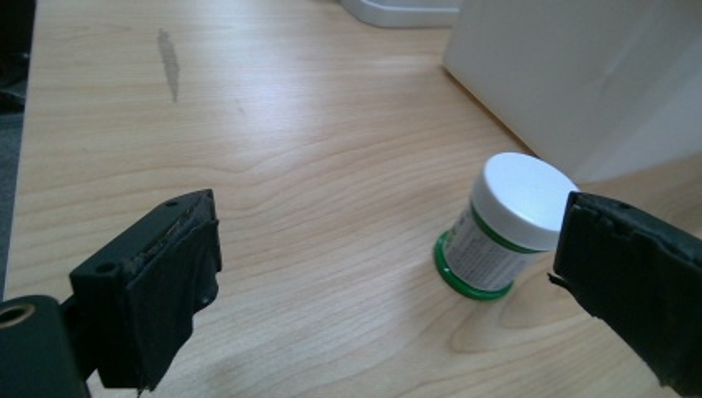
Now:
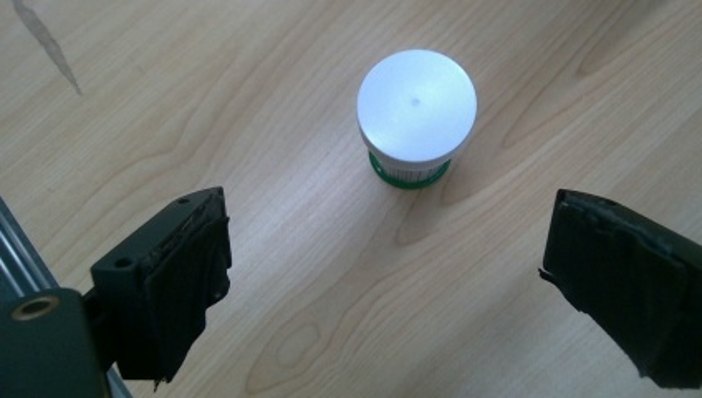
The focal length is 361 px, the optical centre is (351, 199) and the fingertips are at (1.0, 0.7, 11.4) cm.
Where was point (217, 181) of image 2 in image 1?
[272, 215]
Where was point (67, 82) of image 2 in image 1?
[168, 89]
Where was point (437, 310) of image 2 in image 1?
out of view
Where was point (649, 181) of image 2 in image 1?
out of view
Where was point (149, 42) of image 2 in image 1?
[260, 99]
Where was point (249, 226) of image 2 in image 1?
[290, 267]
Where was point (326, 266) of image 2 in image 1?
[366, 343]
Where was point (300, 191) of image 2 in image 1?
[357, 257]
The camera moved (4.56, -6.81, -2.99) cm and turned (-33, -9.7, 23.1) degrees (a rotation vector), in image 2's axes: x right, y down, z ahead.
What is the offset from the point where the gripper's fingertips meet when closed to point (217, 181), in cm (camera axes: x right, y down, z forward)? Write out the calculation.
In image 1: (272, 215)
Lens distortion: small
Without the rotation = (272, 215) rotated by (33, 9.7, -23.1) degrees = (297, 18)
Parallax in y = 18 - 181 = -163 px
Pixels from centre = 18 - 199 = -181 px
Depth = (focal length × move down - pixels from centre × move ahead) / parallax = (361 × (-6.81) - (-181) × (-2.99)) / (-163) = (-2458.41 - 541.19) / (-163) = -2999.6 / (-163) = 18.4 cm
Right of the camera = (x - centre x) × depth / focal length = (217 - 351) × 18.4 / 361 = -6.8 cm
Down from the camera = (y - centre y) × depth / focal length = (181 - 199) × 18.4 / 361 = -0.9 cm
Offset = (right, down, depth) - fingertips = (-6.8, -0.9, 18.4) - (1.0, 0.7, 11.4) = (-7.8, -1.6, 7.0) cm
Between the fingers? no
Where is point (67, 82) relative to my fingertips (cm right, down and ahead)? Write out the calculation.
In image 1: (168, 89)
Lens distortion: small
Without the rotation = (168, 89) rotated by (33, 9.7, -23.1) degrees = (109, -81)
Parallax in y = -81 - 82 = -163 px
Pixels from centre = -81 - 199 = -280 px
Depth = (focal length × move down - pixels from centre × move ahead) / parallax = (361 × (-6.81) - (-280) × (-2.99)) / (-163) = (-2458.41 - 837.2) / (-163) = -3295.61 / (-163) = 20.2 cm
Right of the camera ≈ -16.1 cm
Down from the camera ≈ -6.6 cm
Offset = (right, down, depth) - fingertips = (-16.1, -6.6, 20.2) - (1.0, 0.7, 11.4) = (-17.1, -7.3, 8.8) cm
Between the fingers? no
